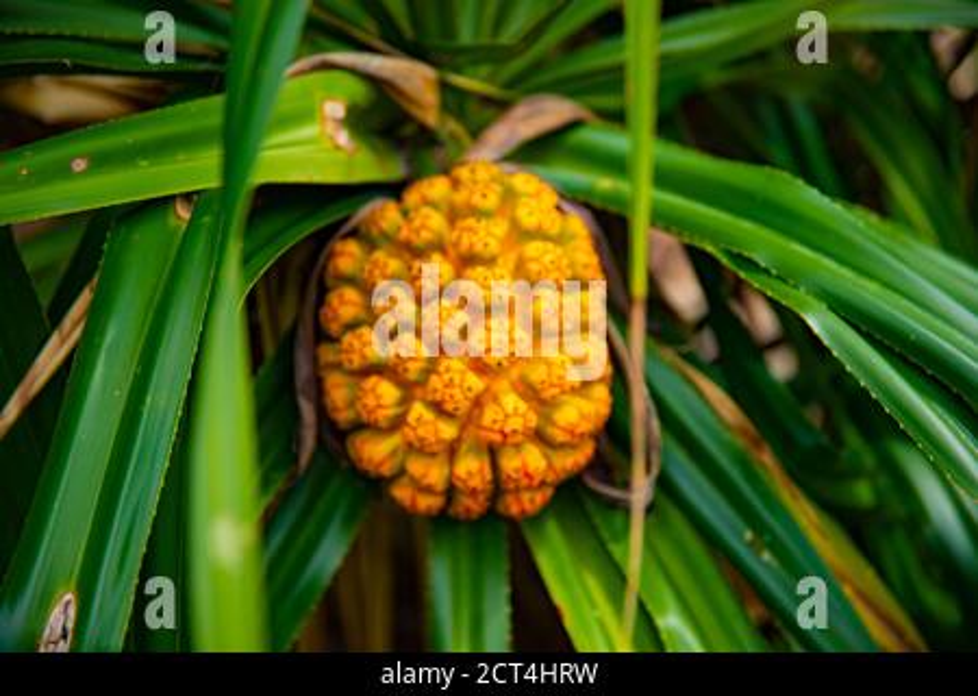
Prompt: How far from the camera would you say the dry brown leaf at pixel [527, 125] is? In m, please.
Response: 1.037 m

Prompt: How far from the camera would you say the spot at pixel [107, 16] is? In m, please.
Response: 0.953 m

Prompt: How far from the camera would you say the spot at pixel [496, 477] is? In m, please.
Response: 0.973 m

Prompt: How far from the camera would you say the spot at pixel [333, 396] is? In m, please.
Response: 0.978 m

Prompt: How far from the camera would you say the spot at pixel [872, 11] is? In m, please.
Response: 1.115 m

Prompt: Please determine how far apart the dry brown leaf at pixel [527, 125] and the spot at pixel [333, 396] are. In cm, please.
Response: 19.1 cm

